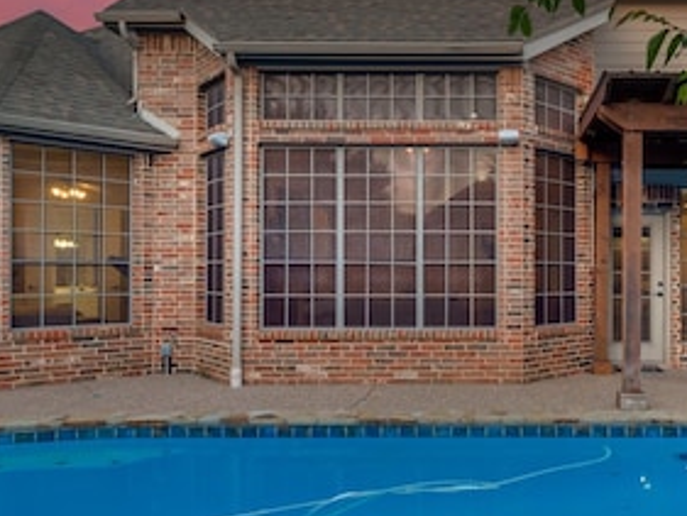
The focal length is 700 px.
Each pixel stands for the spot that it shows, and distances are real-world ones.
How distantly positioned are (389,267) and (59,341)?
13.5 ft

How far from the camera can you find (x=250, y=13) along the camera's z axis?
939cm

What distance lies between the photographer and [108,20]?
32.0 ft

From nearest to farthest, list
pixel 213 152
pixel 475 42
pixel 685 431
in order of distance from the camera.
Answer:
pixel 685 431 → pixel 475 42 → pixel 213 152

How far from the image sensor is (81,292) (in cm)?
964

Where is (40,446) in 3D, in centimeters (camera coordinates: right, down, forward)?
(-260, 168, 690)

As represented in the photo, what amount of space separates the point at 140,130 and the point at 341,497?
20.2 ft

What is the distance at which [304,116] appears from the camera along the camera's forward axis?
343 inches

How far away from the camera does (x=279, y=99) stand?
8782 mm

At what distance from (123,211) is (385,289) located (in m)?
3.82

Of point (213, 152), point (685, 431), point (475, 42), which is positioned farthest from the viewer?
point (213, 152)

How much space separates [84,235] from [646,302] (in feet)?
25.0

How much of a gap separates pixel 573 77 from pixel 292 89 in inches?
141

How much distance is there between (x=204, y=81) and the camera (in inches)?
382

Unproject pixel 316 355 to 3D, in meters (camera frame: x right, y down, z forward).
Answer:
(-0.26, 1.17, 8.61)

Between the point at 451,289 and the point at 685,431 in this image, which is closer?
the point at 685,431

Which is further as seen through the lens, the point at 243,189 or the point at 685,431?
the point at 243,189

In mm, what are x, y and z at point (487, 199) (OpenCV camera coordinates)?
(1771, -714, 8247)

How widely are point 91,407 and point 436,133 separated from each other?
186 inches

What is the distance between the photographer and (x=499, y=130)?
319 inches

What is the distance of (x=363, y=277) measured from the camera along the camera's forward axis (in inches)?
338

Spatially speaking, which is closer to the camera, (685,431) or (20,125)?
(685,431)

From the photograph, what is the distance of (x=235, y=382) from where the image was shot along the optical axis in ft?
28.5
